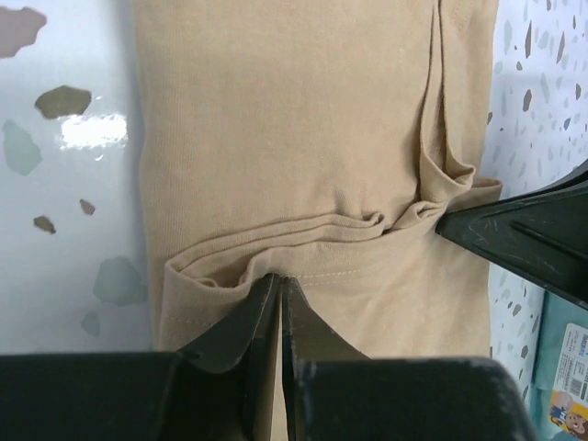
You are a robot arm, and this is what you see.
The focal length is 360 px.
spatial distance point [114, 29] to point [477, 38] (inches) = 7.6
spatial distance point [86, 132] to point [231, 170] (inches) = 1.8
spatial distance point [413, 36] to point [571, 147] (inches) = 12.5
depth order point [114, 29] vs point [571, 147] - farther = point [571, 147]
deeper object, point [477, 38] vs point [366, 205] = point [477, 38]
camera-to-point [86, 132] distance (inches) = 4.1
